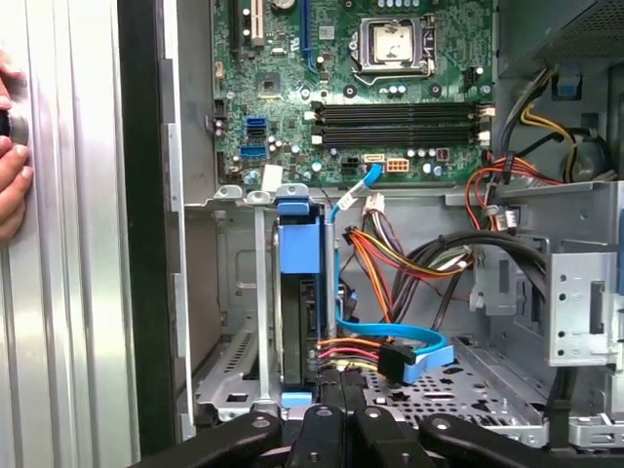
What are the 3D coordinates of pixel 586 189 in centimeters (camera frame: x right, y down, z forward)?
(15.5, -2.8, 21.4)

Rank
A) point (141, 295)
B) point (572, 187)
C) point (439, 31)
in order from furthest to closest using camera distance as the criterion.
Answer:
point (439, 31) > point (572, 187) > point (141, 295)

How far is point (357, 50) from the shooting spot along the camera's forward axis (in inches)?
13.25

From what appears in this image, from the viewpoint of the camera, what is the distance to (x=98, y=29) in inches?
14.13

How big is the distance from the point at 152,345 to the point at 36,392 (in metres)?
0.285

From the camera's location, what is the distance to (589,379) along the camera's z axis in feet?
0.727

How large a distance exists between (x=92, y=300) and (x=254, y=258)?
0.168 meters

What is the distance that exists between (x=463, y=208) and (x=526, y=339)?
12.5cm

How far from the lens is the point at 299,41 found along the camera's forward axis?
0.336 meters

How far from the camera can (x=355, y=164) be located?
33.6 cm

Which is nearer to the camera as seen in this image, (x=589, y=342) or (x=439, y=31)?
(x=589, y=342)

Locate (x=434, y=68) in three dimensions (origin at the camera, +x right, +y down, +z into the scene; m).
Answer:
(0.107, -0.148, 0.334)

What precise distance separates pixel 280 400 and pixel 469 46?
327mm

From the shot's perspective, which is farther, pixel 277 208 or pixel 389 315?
pixel 389 315

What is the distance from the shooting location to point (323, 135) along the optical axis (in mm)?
338

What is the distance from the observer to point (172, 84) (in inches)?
7.67

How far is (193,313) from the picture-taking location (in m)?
0.278
